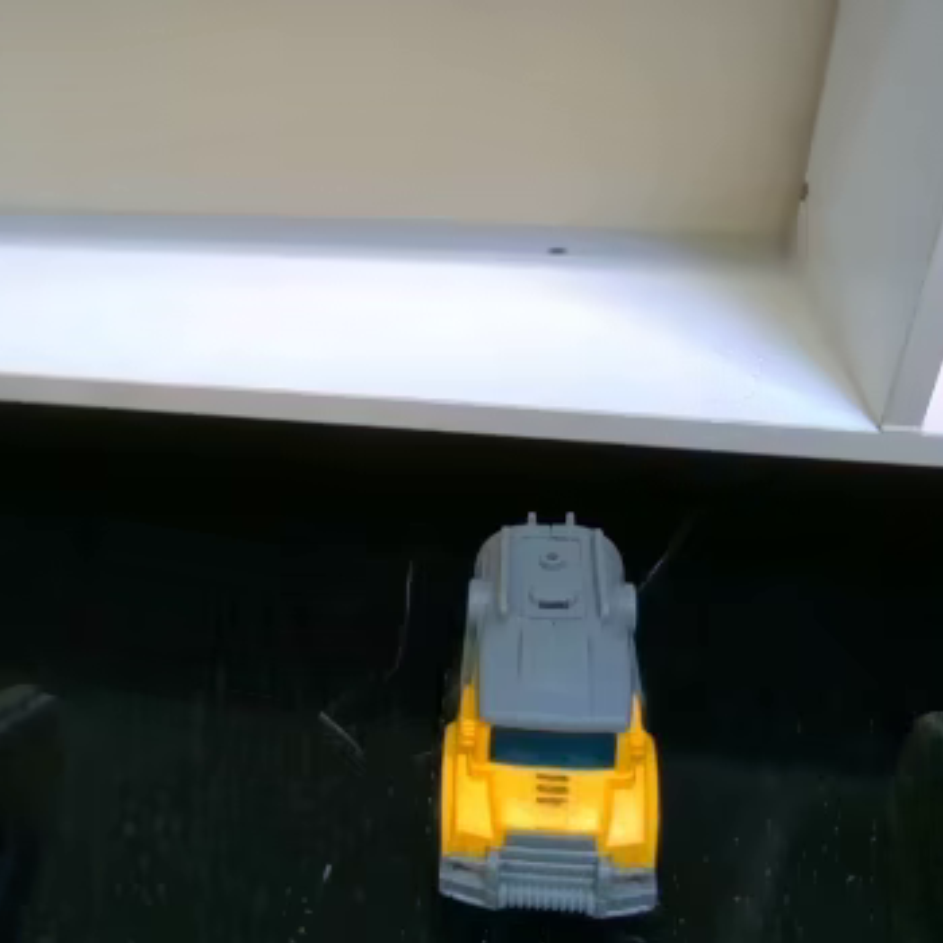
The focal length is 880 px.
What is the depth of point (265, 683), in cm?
31.8
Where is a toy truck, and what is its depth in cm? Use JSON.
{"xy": [545, 744], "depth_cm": 22.0}
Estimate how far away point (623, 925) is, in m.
0.238
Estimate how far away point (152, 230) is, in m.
0.467
